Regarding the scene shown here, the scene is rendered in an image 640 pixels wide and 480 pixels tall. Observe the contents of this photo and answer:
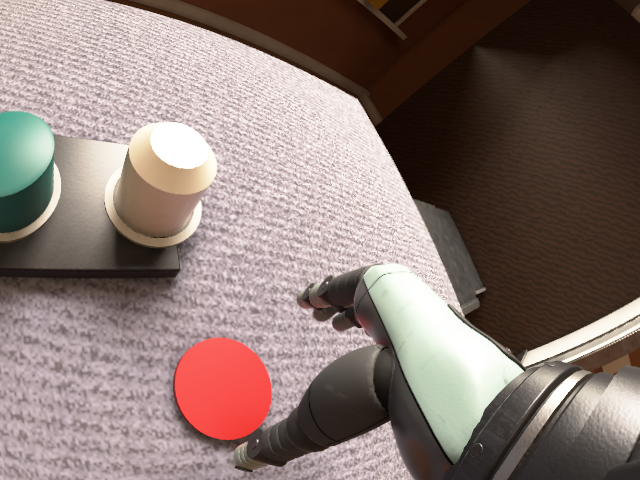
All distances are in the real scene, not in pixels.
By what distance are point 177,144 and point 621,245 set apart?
2098mm

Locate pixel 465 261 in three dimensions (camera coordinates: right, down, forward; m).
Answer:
(0.924, 0.137, 1.788)

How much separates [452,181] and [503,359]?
218.3 cm

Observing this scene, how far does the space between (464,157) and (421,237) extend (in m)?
1.625

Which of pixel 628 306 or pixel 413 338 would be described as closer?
pixel 413 338

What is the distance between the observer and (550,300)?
148.5 cm

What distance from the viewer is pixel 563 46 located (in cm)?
131.6

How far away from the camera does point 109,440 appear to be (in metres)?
0.150

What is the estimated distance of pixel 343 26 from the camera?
101.81 inches

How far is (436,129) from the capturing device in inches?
82.48

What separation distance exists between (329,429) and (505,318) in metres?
2.053

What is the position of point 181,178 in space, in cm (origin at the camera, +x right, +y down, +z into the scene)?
(-9.9, -4.4, 20.1)

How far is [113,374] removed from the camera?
0.179 m

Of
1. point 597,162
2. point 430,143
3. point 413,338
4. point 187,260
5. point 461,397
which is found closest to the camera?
point 461,397

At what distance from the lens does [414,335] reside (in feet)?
0.288

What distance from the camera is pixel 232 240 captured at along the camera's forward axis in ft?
1.047

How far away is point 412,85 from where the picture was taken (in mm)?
3044

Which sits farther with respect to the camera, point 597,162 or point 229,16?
point 229,16

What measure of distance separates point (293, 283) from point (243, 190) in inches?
5.09

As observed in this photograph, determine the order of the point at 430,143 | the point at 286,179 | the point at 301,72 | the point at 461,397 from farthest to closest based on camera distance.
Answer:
1. the point at 430,143
2. the point at 301,72
3. the point at 286,179
4. the point at 461,397

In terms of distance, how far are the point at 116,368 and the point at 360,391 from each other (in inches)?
7.85

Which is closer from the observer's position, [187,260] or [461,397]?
[461,397]

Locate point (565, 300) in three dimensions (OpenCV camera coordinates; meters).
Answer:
(1.493, 0.368, 1.413)
